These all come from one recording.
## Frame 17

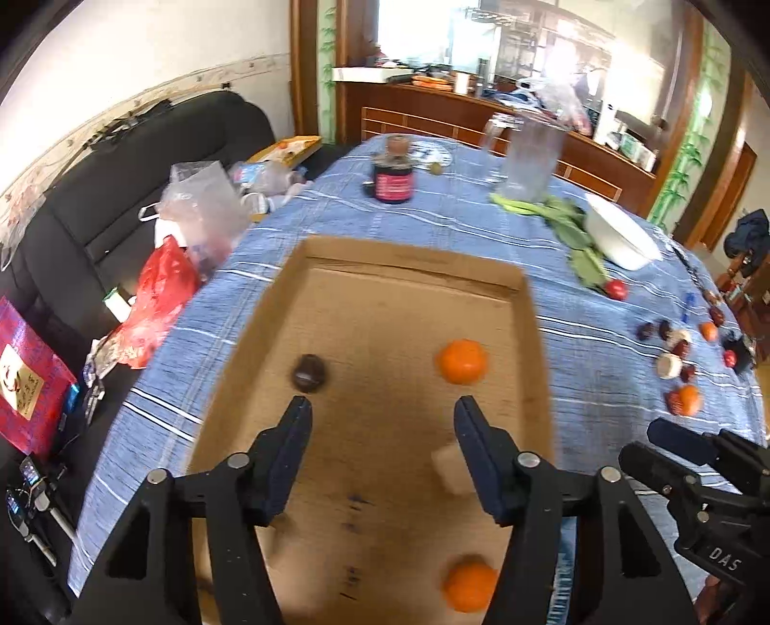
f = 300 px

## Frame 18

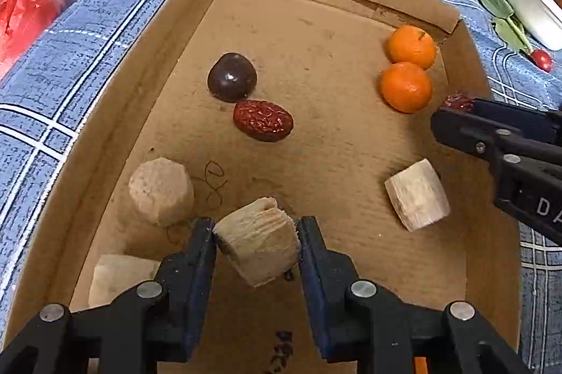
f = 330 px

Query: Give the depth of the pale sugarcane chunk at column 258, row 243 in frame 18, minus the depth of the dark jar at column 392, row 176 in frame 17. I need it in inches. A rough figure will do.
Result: -9 inches.
